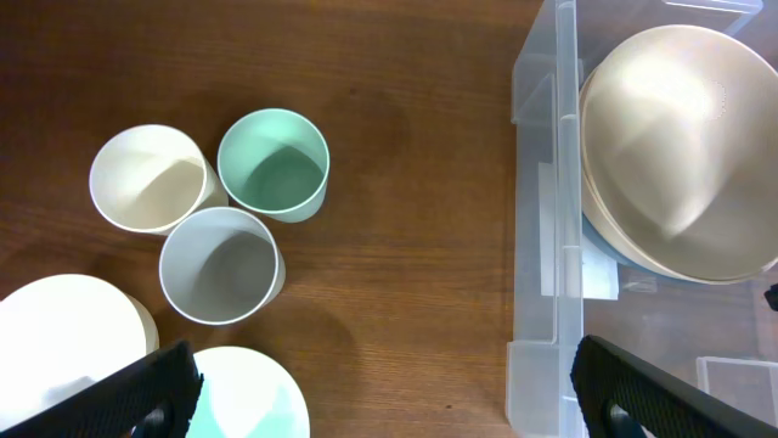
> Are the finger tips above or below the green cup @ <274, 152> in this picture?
below
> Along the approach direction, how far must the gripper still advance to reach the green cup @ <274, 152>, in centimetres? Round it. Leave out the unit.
26
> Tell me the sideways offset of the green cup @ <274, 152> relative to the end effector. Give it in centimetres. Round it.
10 to the left
